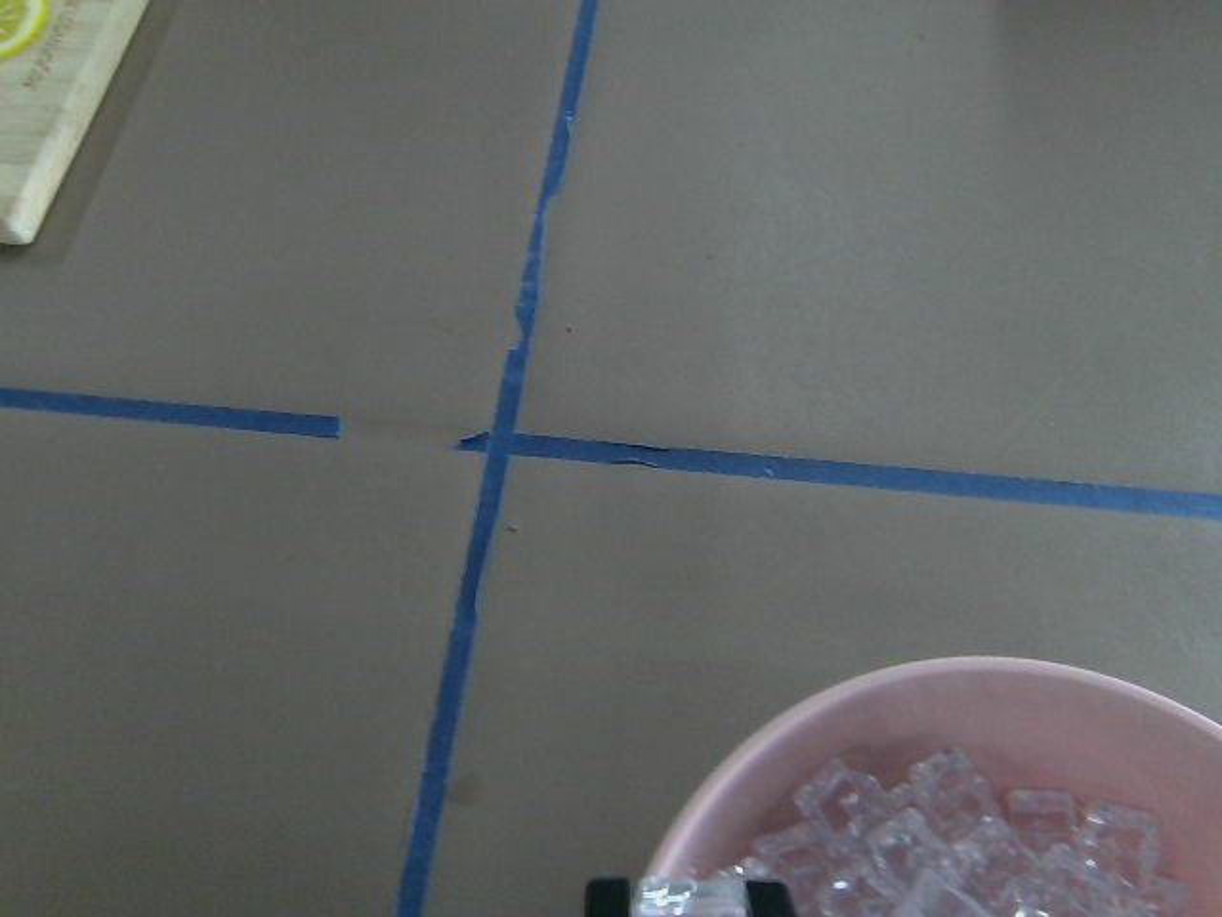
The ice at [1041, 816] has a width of 0.8 in.
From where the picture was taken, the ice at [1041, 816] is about 10.7 in away.
